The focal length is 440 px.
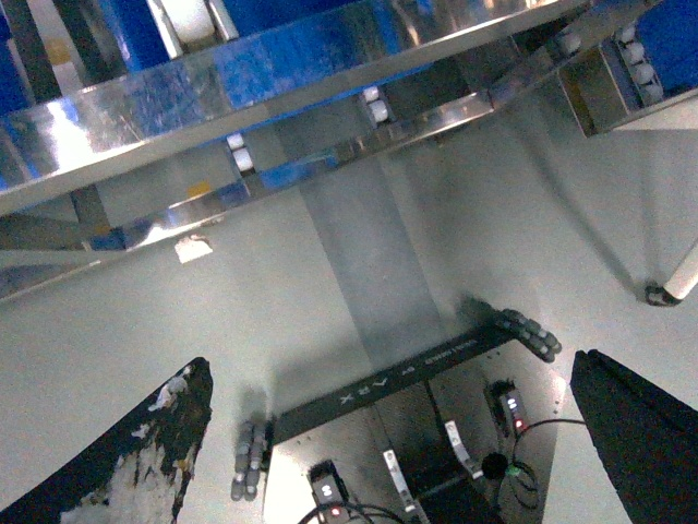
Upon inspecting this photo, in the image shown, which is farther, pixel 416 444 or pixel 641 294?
pixel 641 294

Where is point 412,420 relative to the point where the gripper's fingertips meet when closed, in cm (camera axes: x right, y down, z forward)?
(8.7, 24.9, 69.9)

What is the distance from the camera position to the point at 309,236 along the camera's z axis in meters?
0.941

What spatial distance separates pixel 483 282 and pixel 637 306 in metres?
0.414

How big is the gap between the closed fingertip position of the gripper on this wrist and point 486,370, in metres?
0.775

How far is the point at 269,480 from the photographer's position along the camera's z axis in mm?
782

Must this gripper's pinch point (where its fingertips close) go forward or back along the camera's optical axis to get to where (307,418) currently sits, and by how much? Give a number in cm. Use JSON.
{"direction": "forward", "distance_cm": 71.0}

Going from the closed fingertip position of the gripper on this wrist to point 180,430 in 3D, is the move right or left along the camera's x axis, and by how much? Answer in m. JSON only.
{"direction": "left", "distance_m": 0.044}

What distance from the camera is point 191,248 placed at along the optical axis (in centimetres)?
87.6

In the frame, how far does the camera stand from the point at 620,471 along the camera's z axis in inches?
3.47

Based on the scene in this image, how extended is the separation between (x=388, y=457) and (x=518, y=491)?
28.4 centimetres

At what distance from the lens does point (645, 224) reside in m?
1.093

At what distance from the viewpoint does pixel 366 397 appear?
809 millimetres

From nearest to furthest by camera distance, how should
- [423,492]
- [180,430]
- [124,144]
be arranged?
[180,430], [124,144], [423,492]

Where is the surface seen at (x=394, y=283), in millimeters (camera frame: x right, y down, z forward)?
(75, 27, 972)

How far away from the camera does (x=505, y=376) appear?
82.6 centimetres

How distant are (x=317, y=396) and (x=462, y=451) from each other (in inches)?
12.14

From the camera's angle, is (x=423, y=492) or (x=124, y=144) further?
(x=423, y=492)

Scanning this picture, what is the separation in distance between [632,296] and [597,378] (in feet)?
3.832

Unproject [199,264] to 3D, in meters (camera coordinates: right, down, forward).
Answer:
(-0.329, -0.013, 0.903)

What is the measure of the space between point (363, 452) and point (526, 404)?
318 millimetres

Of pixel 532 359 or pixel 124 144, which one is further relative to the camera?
pixel 532 359

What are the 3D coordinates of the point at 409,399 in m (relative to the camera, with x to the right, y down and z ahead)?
(0.089, 0.231, 0.798)

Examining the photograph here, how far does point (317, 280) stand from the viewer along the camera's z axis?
943mm

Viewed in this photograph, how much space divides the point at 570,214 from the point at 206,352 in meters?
0.890

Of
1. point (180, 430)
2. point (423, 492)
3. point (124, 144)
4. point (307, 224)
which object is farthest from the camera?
point (307, 224)

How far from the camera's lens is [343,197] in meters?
0.951
